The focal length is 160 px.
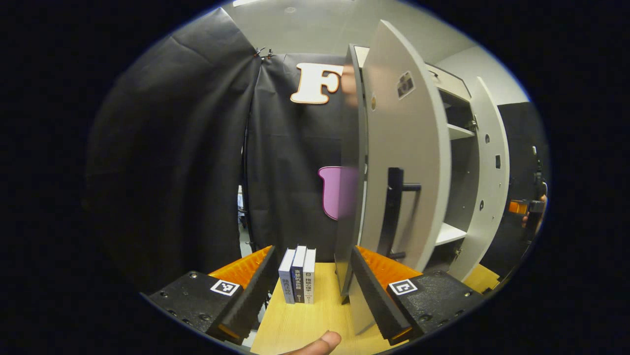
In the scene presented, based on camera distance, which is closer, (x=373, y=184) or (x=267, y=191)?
(x=373, y=184)

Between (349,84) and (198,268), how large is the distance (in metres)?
0.940

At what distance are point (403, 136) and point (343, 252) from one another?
44.0 centimetres

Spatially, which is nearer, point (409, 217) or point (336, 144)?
point (409, 217)

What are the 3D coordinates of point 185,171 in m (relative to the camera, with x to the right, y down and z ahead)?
(-0.403, -0.032, 0.370)

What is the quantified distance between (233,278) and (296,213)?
25.52 inches

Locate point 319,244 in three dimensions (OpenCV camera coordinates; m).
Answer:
(0.022, 0.368, 0.741)

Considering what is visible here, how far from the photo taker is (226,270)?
0.084 metres

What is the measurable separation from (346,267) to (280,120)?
69.7cm

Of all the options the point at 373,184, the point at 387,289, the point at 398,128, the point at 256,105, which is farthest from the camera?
the point at 256,105

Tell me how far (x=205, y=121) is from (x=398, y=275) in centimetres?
61.6

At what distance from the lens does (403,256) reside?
150 millimetres

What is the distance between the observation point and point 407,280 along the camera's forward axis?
0.212 ft

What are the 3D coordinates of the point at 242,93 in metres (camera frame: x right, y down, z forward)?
(-0.313, -0.430, 0.535)

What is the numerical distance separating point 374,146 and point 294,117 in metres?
0.486

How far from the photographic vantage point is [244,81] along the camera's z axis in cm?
52.2

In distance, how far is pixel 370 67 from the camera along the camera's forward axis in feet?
0.864

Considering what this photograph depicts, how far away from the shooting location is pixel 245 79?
521mm

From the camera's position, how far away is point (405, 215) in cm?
17.1

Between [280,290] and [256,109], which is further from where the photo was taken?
[256,109]

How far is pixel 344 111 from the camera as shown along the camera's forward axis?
538 mm

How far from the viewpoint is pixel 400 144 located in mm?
189

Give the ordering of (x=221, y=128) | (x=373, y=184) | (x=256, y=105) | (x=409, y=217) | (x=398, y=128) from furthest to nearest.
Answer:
(x=256, y=105) > (x=221, y=128) > (x=373, y=184) > (x=398, y=128) > (x=409, y=217)
